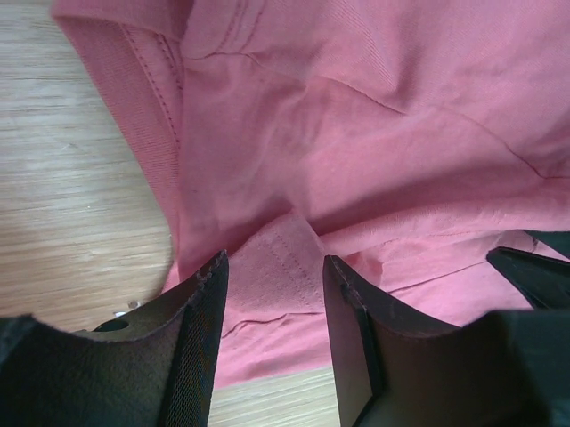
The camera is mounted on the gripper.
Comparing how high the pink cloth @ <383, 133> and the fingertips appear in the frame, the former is higher.
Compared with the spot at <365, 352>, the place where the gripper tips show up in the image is higher.
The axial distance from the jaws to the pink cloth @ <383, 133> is 1.6 inches.
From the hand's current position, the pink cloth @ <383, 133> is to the right.
